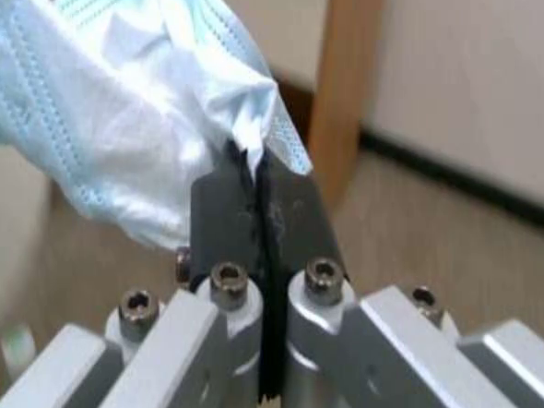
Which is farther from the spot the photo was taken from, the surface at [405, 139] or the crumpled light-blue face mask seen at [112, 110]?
The surface at [405, 139]

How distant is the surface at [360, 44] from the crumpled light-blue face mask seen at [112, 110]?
Approximately 68.3 centimeters

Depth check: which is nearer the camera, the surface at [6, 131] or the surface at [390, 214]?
The surface at [6, 131]

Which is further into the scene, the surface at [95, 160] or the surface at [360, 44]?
The surface at [360, 44]

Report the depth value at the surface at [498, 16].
Approximately 88.2 centimeters

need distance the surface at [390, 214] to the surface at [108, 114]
Approximately 92.2 centimeters

